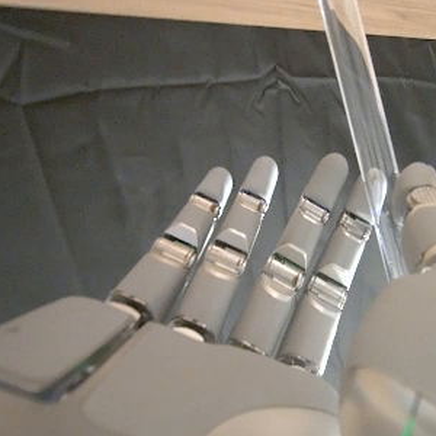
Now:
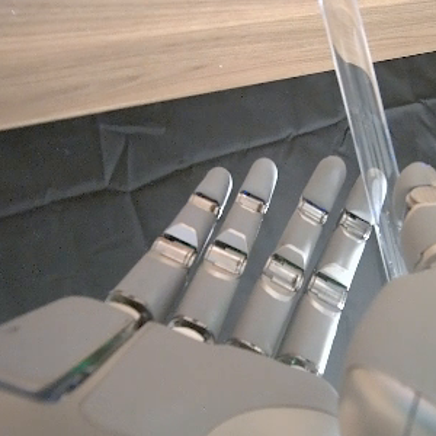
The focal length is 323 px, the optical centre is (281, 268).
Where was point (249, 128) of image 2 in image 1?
[165, 65]
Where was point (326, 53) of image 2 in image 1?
[250, 7]
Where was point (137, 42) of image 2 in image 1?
out of view
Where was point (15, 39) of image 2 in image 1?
out of view
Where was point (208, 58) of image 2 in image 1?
out of view
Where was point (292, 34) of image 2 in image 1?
out of view
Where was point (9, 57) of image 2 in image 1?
out of view
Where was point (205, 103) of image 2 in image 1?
[119, 27]
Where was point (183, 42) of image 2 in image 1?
out of view
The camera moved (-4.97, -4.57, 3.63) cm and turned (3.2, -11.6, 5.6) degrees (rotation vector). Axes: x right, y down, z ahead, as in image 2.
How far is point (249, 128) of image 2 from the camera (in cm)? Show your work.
In image 1: (165, 65)
Lens distortion: small, but non-square pixels can throw off triangulation
Depth ≈ 51.7 cm
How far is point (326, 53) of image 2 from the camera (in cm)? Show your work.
In image 1: (250, 7)
Lens distortion: small, but non-square pixels can throw off triangulation
Depth ≈ 45.8 cm
